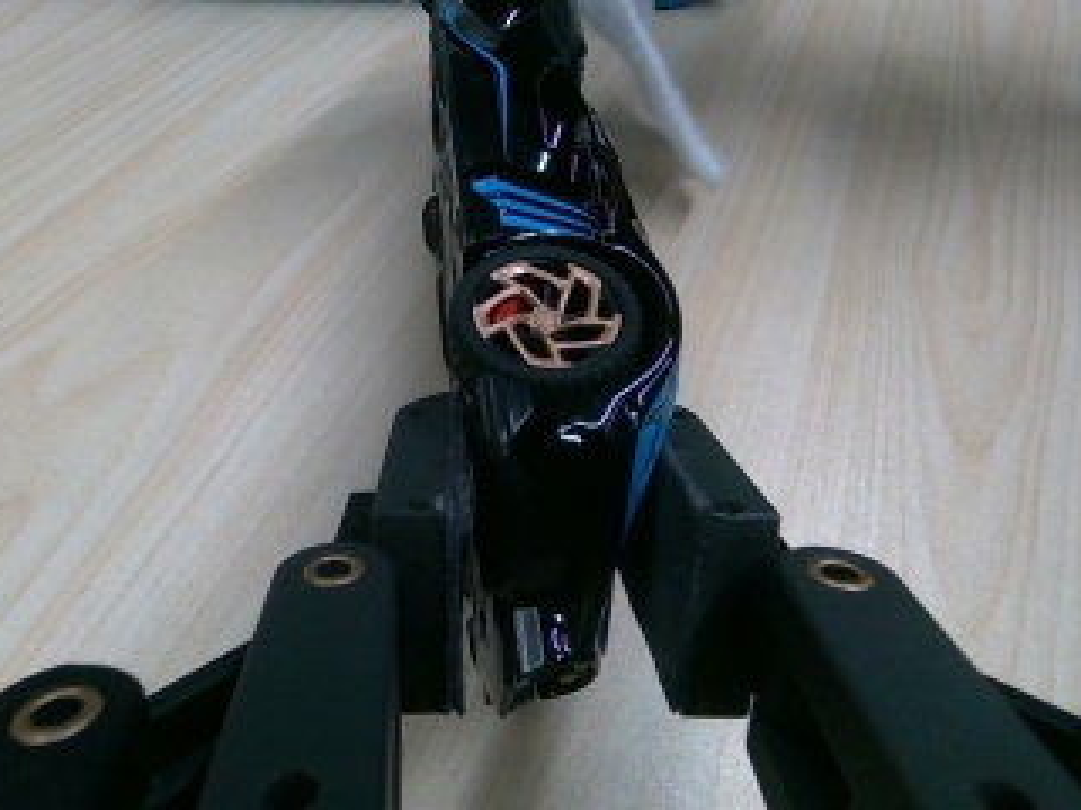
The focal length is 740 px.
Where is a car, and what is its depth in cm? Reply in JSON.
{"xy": [559, 305], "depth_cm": 7.5}
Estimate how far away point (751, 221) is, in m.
0.200
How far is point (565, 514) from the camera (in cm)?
7.8
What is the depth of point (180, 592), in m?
0.128
